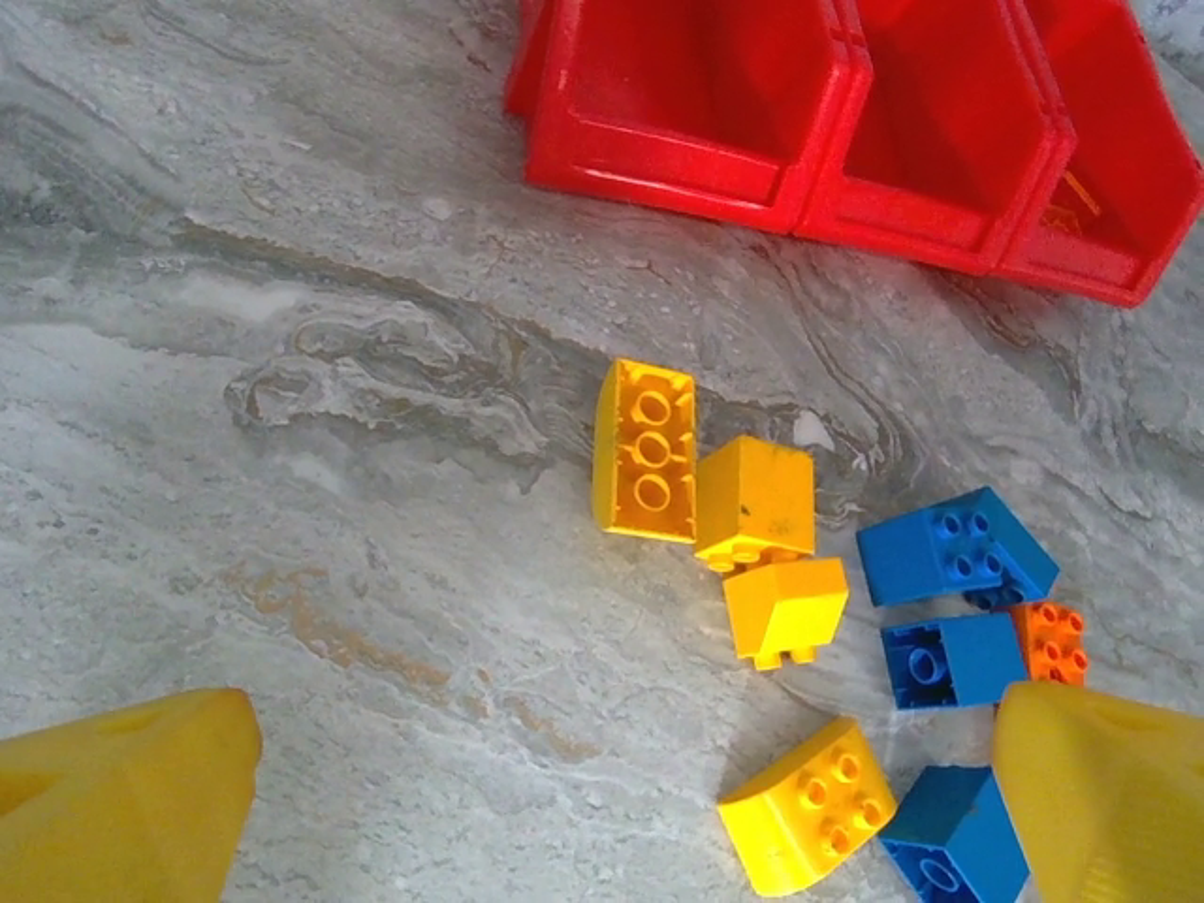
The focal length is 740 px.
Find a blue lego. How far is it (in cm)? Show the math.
Position in the image: (954, 663)
Endpoints: (888, 671), (1020, 653)
Size in pixels = √((1020 - 888)² + (671 - 653)²) = 133 px
Physical size ≈ 5.0 cm
Distance from the camera = focal length × physical size / size in pixels = 740 × 5.0 / 133 = 27.8 cm
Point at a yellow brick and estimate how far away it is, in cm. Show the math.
Position in the image: (817, 804)
Endpoints: (742, 861), (878, 764)
Size in pixels = √((878 - 742)² + (861 - 764)²) = 167 px
Physical size ≈ 5.8 cm
Distance from the camera = focal length × physical size / size in pixels = 740 × 5.8 / 167 = 25.7 cm
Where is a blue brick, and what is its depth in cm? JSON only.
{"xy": [964, 544], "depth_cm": 28.3}
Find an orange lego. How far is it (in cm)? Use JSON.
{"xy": [1046, 629], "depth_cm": 31.0}
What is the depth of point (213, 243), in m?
0.243
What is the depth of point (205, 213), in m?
0.246
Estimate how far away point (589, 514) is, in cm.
26.5
